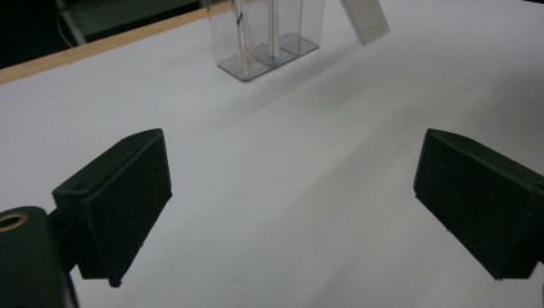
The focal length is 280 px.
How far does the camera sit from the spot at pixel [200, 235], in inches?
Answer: Approximately 7.1 in.
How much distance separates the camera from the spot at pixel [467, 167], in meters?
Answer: Approximately 0.075 m.
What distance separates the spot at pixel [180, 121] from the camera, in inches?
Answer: Approximately 10.5 in.
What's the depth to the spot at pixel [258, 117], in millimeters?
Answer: Approximately 266 mm.
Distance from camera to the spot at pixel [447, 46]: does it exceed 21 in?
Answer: No.
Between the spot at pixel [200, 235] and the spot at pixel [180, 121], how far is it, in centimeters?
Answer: Approximately 12.7 cm.
